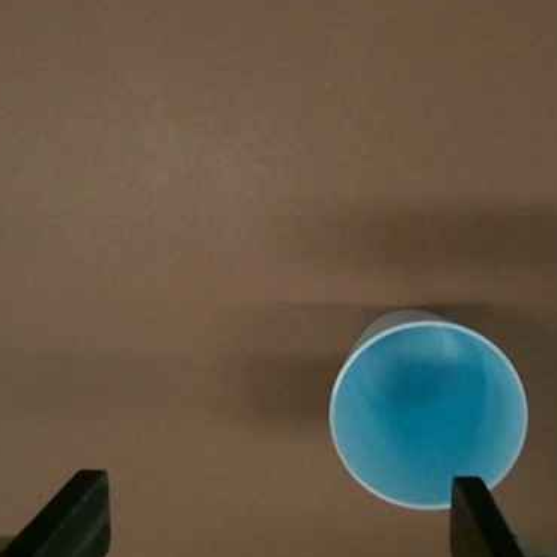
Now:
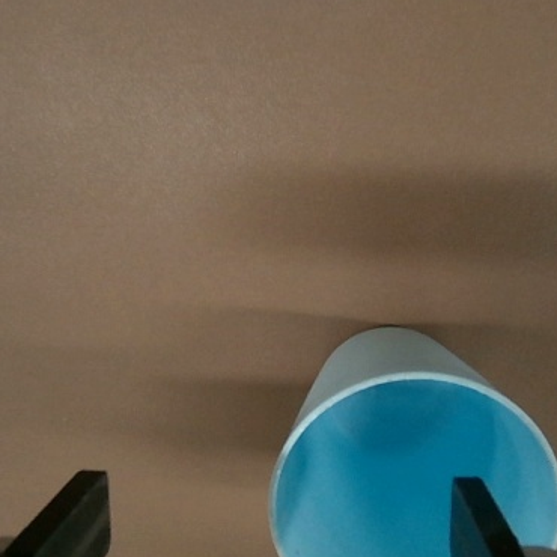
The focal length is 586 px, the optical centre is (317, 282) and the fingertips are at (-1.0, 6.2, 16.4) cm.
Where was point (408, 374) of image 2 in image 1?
[422, 322]
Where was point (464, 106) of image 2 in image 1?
[447, 144]
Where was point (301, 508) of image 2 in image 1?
[350, 431]
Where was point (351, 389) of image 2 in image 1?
[378, 337]
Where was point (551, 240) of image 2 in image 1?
[521, 236]
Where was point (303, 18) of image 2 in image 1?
[326, 92]
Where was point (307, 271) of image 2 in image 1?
[341, 272]
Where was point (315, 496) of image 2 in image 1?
[359, 425]
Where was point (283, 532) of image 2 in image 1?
[339, 441]
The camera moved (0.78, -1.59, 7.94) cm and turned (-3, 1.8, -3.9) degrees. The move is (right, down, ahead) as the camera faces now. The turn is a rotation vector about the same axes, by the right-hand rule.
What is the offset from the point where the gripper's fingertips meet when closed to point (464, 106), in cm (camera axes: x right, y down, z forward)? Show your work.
Same point in image 1: (447, 144)
Lens distortion: small
Without the rotation = (447, 144) rotated by (3, -1.8, 3.9) degrees = (440, 121)
Parallax in x = 440 − 464 = -24 px
Pixels from centre = 440 − 317 = 123 px
Depth = (focal length × move right − pixels from centre × move ahead) ÷ parallax = (586 × 0.78 − 123 × 7.94) ÷ (-24) = (457.08 − 976.62) ÷ (-24) = -519.54 ÷ (-24) = 21.6 cm
Right of the camera = (x − centre x) × depth ÷ focal length = (464 − 317) × 21.6 ÷ 586 = 5.4 cm
Down from the camera = (y − centre y) × depth ÷ focal length = (106 − 282) × 21.6 ÷ 586 = -6.5 cm
Offset = (right, down, depth) − fingertips = (5.4, -6.5, 21.6) − (-1.0, 6.2, 16.4) = (6.4, -12.7, 5.2) cm
Between the fingers? no
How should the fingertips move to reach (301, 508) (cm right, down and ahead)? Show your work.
Same point in image 1: (350, 431)
Lens distortion: small
Without the rotation = (350, 431) rotated by (3, -1.8, 3.9) degrees = (322, 400)
Parallax in y = 400 − 508 = -108 px
Pixels from centre = 400 − 282 = 118 px
Depth = (focal length × move down − pixels from centre × move ahead) ÷ parallax = (586 × (-1.59) − 118 × 7.94) ÷ (-108) = (-931.74 − 936.92) ÷ (-108) = -1868.66 ÷ (-108) = 17.3 cm
Right of the camera = (x − centre x) × depth ÷ focal length = (301 − 317) × 17.3 ÷ 586 = -0.5 cm
Down from the camera = (y − centre y) × depth ÷ focal length = (508 − 282) × 17.3 ÷ 586 = 6.7 cm
Offset = (right, down, depth) − fingertips = (-0.5, 6.7, 17.3) − (-1.0, 6.2, 16.4) = (0.5, 0.5, 0.9) cm
Between the fingers? maybe
